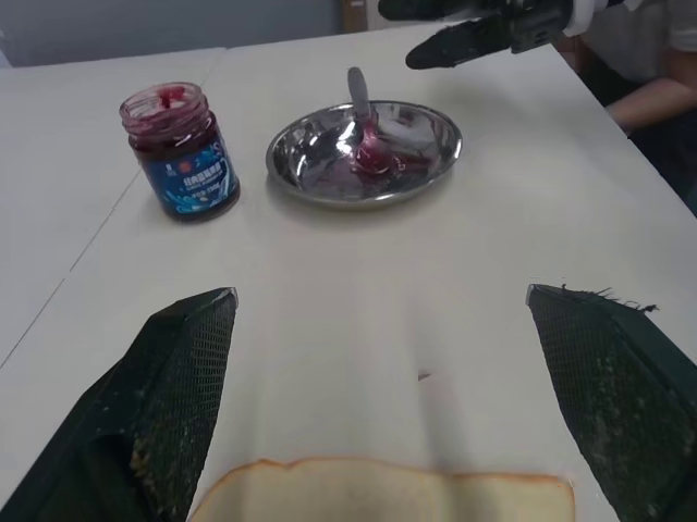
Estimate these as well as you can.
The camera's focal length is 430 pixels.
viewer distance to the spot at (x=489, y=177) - 302 mm
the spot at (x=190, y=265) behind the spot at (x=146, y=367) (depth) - 207 mm
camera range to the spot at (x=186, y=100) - 271 mm
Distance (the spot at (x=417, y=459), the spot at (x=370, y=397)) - 33 mm
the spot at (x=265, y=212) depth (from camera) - 303 mm
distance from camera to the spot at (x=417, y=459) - 170 mm
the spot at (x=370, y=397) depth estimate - 192 mm
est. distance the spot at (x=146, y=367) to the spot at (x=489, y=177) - 281 mm
